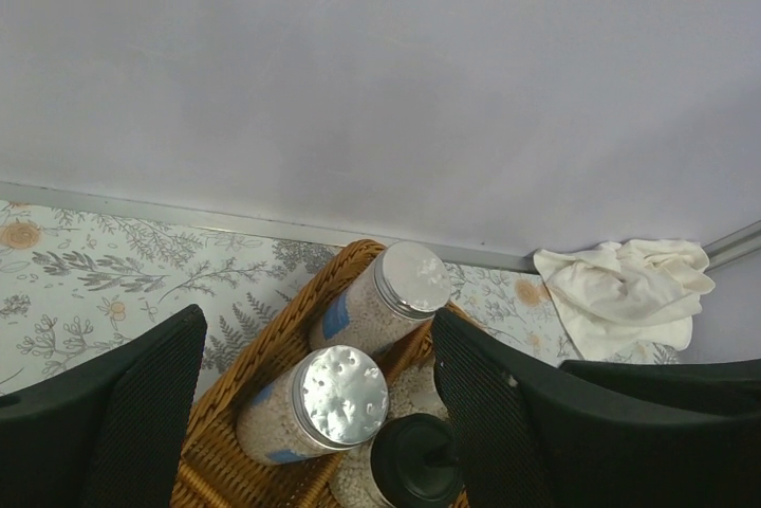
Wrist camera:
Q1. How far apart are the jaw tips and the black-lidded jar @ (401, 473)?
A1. 193 mm

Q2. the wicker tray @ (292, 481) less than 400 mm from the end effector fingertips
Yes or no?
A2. Yes

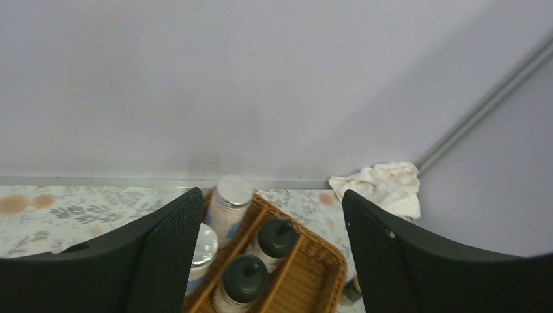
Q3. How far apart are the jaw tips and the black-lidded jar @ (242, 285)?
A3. 277 mm

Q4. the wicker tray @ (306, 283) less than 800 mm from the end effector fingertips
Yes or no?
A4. Yes

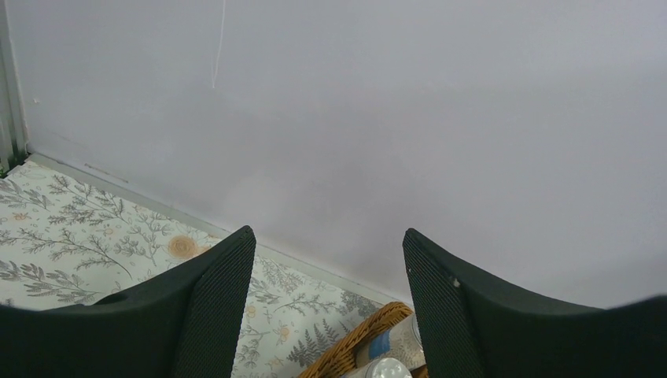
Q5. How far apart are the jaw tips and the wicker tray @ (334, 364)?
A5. 362 mm

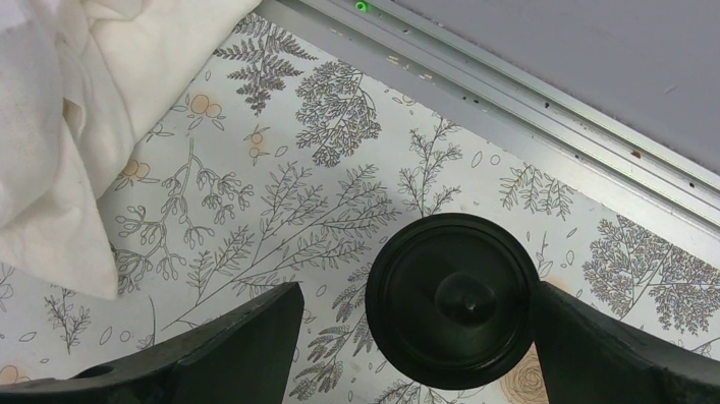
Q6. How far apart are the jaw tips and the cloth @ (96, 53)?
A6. 248 mm

